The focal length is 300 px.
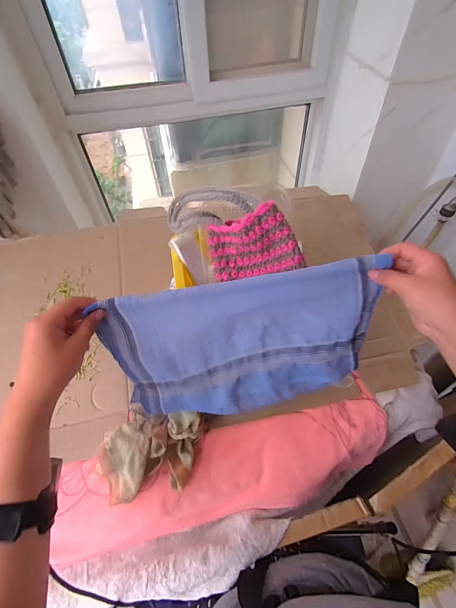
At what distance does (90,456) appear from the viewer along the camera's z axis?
0.472 m

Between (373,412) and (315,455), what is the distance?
12.0 centimetres

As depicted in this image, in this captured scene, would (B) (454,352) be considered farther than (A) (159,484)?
No

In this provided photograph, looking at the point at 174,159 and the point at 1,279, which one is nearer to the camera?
the point at 1,279

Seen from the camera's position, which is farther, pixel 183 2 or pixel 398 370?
pixel 183 2

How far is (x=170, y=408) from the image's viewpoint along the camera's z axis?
392 mm

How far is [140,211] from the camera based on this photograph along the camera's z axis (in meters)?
0.718

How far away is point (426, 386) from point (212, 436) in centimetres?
38.7

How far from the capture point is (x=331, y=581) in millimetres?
356

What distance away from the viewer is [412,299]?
320mm

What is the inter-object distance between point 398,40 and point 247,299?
1.978 feet

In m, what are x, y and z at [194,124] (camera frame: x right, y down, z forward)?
(-0.169, -0.908, 1.528)

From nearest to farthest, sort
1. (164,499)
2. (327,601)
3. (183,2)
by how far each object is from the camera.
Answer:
(327,601) → (164,499) → (183,2)

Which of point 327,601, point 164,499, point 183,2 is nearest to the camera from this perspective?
point 327,601

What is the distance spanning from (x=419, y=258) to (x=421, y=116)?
1.822 ft

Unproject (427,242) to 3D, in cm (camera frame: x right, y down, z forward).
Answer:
(50.6, -15.5, 76.5)

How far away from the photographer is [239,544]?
42.8 cm

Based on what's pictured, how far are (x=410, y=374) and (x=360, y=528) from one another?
306mm

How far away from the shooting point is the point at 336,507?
45.7 centimetres

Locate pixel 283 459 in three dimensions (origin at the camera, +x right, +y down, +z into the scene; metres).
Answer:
(0.086, 0.240, 0.464)

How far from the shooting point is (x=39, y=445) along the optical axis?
28.9 centimetres

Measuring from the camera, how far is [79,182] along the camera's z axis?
1093 mm

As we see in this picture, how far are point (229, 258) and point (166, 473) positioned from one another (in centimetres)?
34.6
